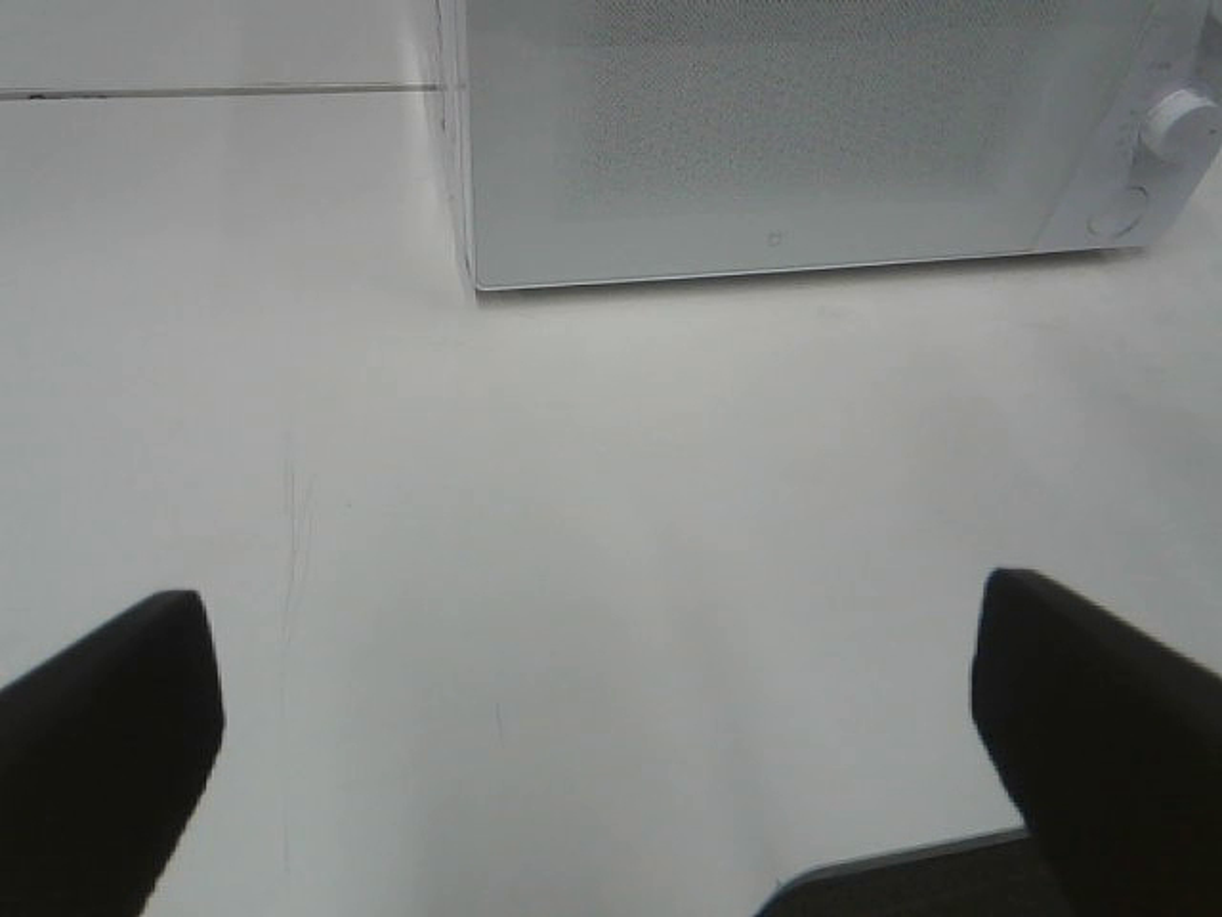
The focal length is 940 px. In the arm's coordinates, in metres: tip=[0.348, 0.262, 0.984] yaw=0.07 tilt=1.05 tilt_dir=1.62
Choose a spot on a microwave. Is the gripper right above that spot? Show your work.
Microwave: pixel (762, 134)
Spot straight below the gripper: below the picture
Gap right in the picture ≈ 0.091 m
Gap up in the picture ≈ 0.373 m
Picture right, in the arm's axes = (cos(yaw), sin(yaw)) = (cos(0.07), sin(0.07)) = (0.998, 0.070)
Picture up, in the arm's axes = (-sin(yaw), cos(yaw)) = (-0.070, 0.998)
Move = gap right × picture right + gap up × picture up = 0.091 × (0.998, 0.070) + 0.373 × (-0.070, 0.998) = (0.065, 0.379) m
Goal = tip + move = (0.348, 0.262) + (0.065, 0.379) = (0.413, 0.641) m
Distance to move = √(0.065² + 0.379²) = 0.385 m
Lined up (within 0.02 m)? 0.385 ≥ 0.02, so no
